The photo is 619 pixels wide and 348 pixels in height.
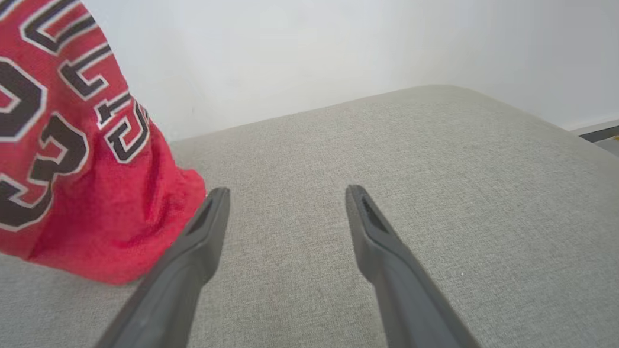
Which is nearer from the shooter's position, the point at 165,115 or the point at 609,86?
the point at 165,115

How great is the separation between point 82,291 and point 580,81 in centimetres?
104.7

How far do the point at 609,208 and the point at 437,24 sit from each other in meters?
0.515

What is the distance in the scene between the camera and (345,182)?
27.9 cm

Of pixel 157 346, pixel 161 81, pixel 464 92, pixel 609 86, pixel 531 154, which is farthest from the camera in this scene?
pixel 609 86

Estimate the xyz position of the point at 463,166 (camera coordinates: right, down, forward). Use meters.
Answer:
(0.146, -0.007, 0.281)

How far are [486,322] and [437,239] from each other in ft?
0.208

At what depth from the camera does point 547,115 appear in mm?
756

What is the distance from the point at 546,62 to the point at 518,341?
2.549 feet

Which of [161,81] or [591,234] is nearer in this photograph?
[591,234]

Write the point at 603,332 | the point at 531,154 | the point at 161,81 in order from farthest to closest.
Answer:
the point at 161,81 → the point at 531,154 → the point at 603,332

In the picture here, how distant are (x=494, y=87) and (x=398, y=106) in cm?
41.9

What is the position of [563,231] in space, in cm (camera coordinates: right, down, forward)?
(18.2, 4.1, 20.7)

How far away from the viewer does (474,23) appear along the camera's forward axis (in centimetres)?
62.3

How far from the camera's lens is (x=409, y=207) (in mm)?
244

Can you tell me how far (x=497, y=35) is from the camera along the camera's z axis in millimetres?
643

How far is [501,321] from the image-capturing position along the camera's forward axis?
16.5cm

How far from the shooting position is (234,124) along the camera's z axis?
2.100ft

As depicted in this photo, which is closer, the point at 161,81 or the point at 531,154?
the point at 531,154

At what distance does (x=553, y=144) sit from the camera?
11.87 inches

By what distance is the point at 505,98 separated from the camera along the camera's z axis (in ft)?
2.340

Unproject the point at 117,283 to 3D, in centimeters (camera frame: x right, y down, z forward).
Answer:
(-14.4, 8.2, 20.5)

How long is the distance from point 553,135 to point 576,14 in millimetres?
555
